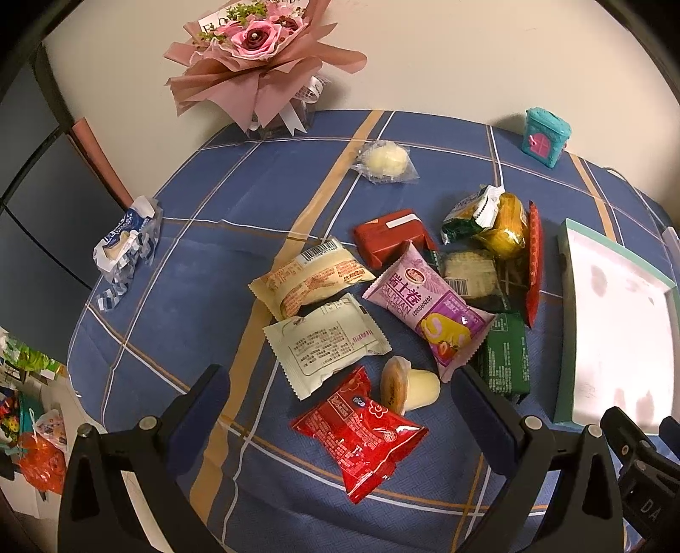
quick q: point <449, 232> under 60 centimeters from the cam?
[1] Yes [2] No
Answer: [1] Yes
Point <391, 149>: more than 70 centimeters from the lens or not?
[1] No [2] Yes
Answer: [1] No
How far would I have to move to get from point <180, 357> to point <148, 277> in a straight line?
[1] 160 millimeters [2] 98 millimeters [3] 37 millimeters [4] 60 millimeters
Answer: [1] 160 millimeters
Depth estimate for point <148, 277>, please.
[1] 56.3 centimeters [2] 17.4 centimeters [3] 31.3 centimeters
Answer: [3] 31.3 centimeters
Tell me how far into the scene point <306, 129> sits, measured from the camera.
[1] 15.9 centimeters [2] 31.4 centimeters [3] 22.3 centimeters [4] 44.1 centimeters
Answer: [4] 44.1 centimeters
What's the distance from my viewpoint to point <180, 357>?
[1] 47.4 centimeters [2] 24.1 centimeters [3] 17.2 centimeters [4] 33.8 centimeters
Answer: [2] 24.1 centimeters
